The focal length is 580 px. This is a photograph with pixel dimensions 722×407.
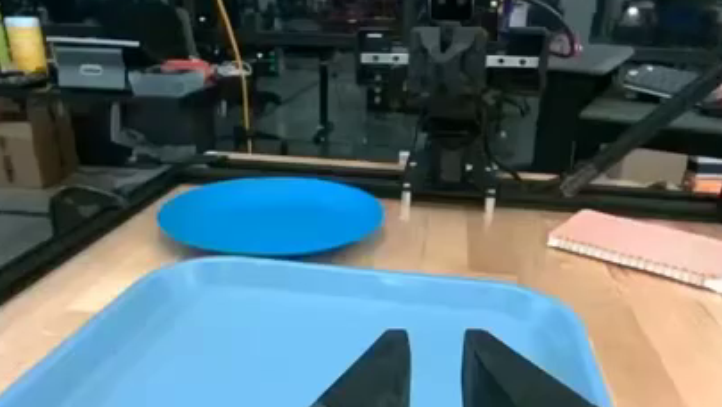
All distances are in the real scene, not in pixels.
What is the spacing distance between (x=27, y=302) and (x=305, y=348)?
0.242 meters

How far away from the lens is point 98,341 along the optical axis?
0.401 metres

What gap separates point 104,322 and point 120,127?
272.9cm

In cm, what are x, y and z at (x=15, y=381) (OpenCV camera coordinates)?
(-20.7, 10.7, 34.2)

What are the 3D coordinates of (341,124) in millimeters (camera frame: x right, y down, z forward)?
(-114, -470, 3540)

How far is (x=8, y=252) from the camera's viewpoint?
2.323 meters

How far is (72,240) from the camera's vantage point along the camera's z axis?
57.5 centimetres

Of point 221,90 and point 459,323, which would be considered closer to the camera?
point 459,323

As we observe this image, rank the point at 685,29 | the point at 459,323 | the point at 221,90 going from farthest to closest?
the point at 685,29 → the point at 221,90 → the point at 459,323

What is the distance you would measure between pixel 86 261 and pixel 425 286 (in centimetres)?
32.6

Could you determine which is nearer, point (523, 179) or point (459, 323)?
point (459, 323)

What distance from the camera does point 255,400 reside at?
364 mm

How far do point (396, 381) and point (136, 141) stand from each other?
3.000 metres

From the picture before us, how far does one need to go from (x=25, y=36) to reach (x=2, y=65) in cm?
15.4

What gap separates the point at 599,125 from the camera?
109.2cm

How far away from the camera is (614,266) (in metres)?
0.591

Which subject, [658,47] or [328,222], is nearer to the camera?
[328,222]

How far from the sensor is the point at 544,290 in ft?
1.758

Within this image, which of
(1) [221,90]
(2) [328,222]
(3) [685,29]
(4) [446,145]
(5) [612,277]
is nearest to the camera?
(5) [612,277]

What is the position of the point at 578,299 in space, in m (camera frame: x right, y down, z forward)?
(0.202, 0.089, 0.522)

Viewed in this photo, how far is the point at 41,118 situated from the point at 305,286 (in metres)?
3.043

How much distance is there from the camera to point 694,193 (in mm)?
766

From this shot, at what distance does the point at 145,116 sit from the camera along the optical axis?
8.885 ft
